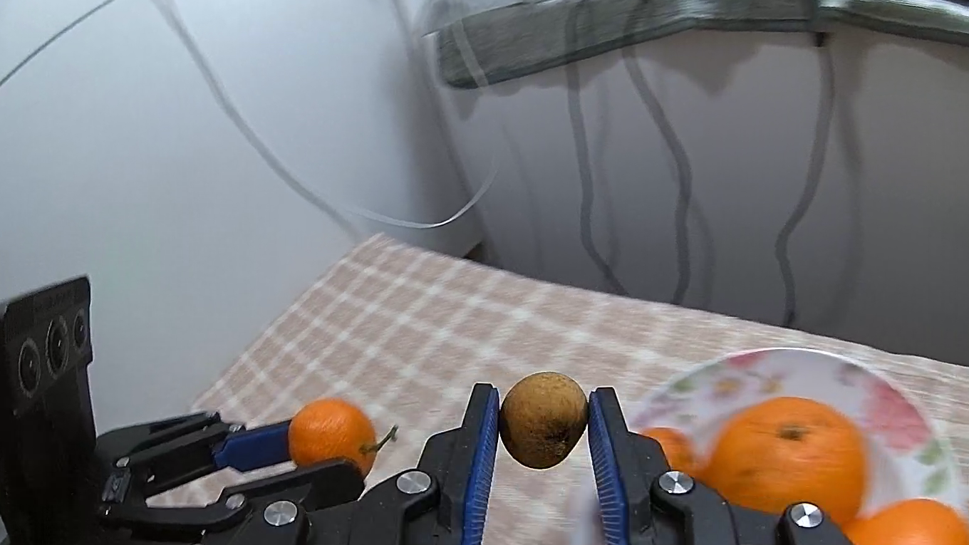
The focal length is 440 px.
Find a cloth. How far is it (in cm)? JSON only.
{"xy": [398, 331], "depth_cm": 33.8}
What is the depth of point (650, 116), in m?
0.39
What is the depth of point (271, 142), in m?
0.37
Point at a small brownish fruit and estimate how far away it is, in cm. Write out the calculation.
Pixel: (544, 405)
Edge pixels: (512, 456), (572, 380)
Apparent span = sqrt((572 - 512)**2 + (456 - 380)**2) = 97 px
True span ~ 2.7 cm
Depth = focal length * true span / apparent span = 440 * 2.7 / 97 = 12.2 cm
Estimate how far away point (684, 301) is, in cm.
51.8
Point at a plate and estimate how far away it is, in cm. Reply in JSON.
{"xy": [893, 469], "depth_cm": 13.9}
